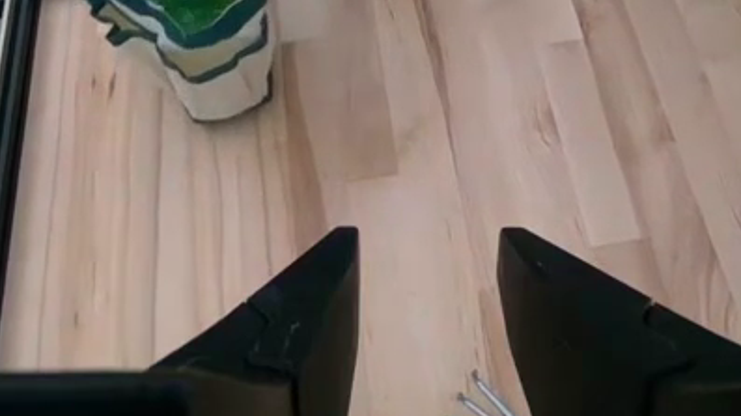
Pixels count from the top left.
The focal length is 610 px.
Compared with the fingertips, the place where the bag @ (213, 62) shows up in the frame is higher.
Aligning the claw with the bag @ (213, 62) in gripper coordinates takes 132 mm to the left and 32 mm down.
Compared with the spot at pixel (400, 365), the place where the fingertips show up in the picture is higher.
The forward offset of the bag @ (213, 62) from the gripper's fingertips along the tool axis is 341 mm.
